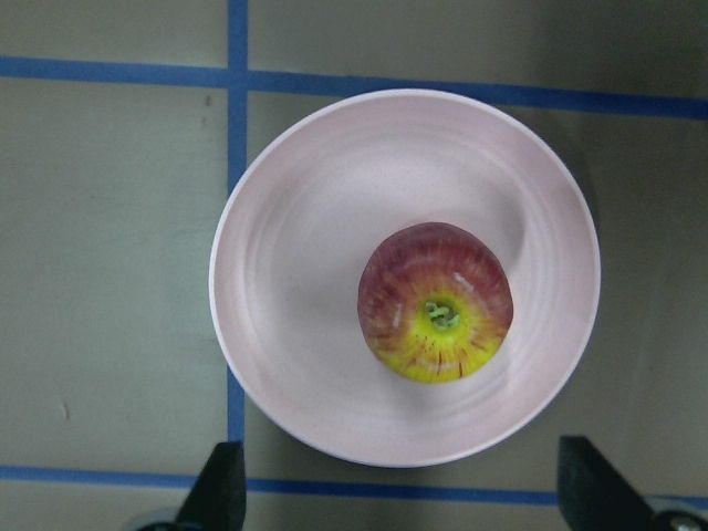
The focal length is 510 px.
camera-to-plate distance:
26.6cm
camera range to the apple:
21.9cm
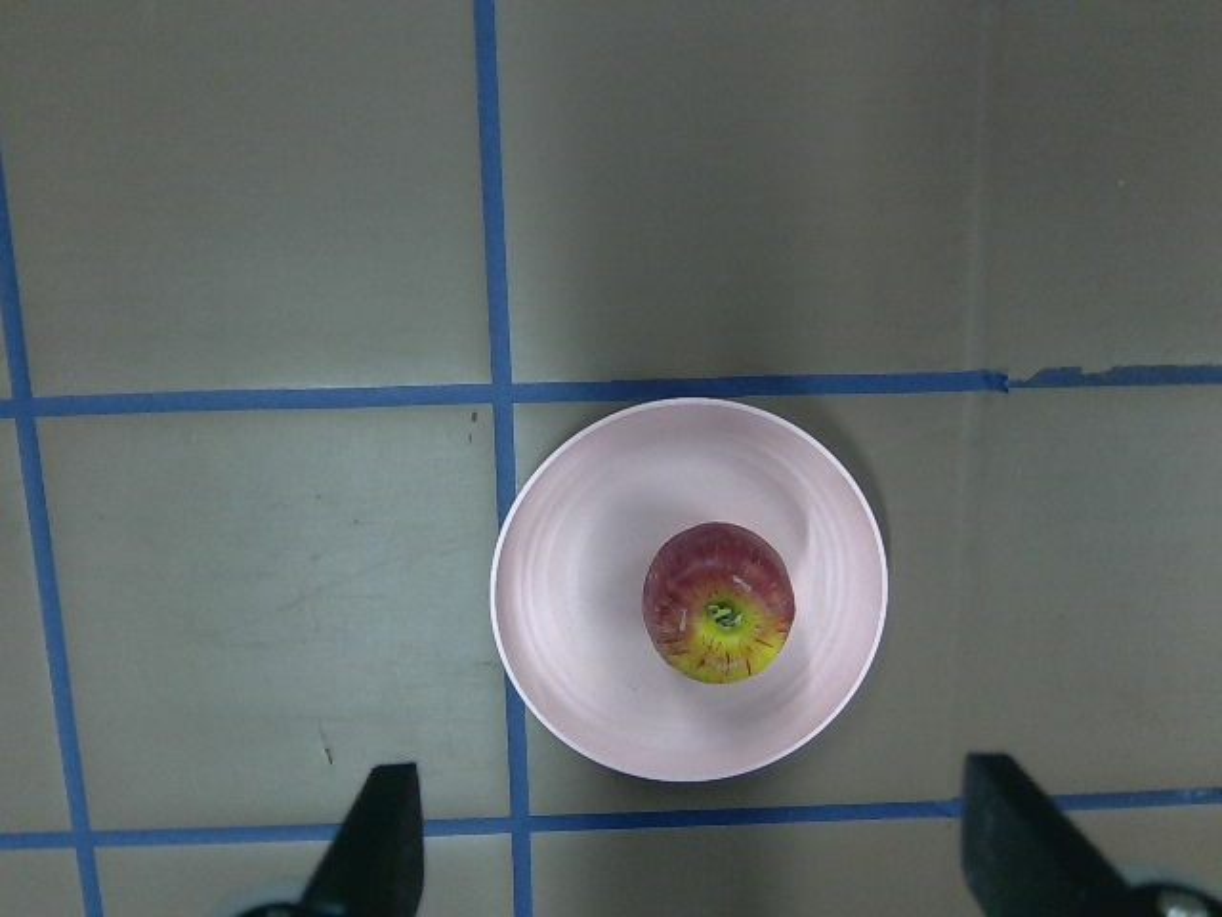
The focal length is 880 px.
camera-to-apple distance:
39.9cm
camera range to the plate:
45.5cm
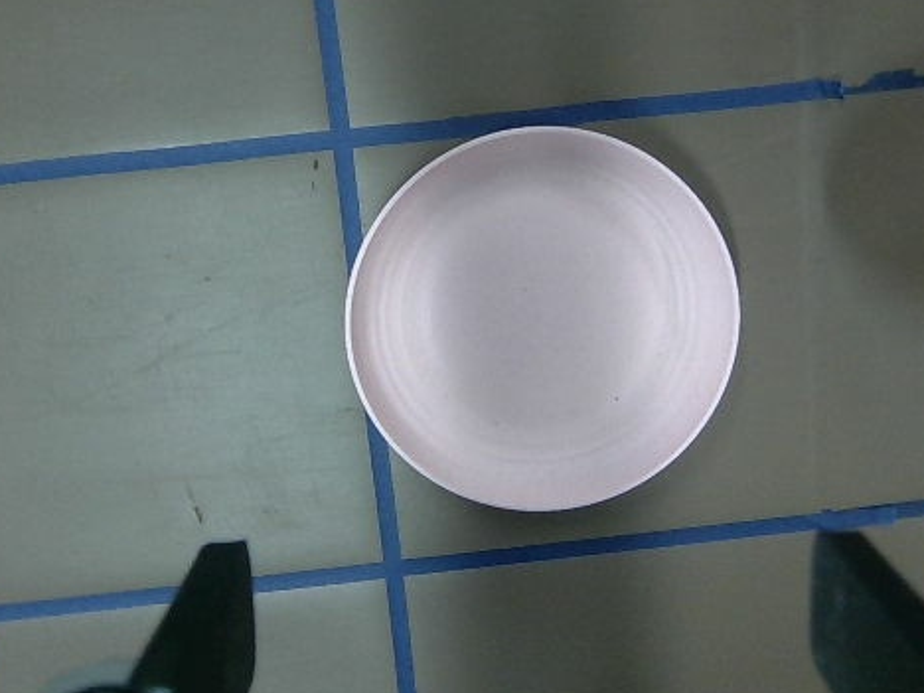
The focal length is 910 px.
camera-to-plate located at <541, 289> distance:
48.3cm
